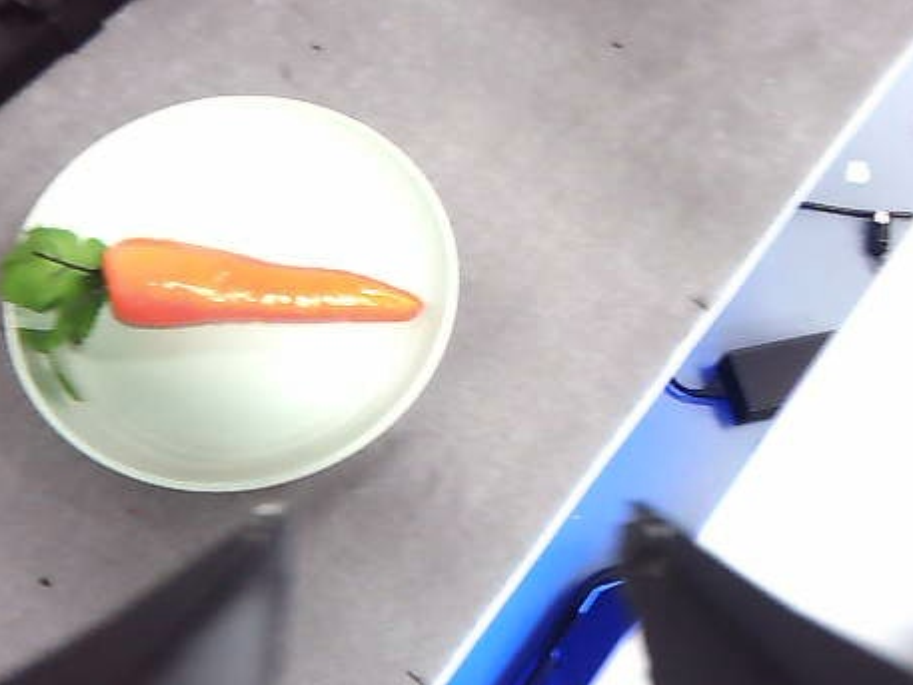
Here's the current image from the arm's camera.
<question>Give the straight-line distance between the green plate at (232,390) and the tool tip. Use cm. Number only.</question>
<answer>29.8</answer>
<question>How far apart sideways are the gripper tips and the carrot, and in what direction in cm? Number only. Positive means right.</question>
<answer>-8.8</answer>
<question>How far forward of the tool tip is the carrot, along the tool axis in cm? Number only.</question>
<answer>27.7</answer>
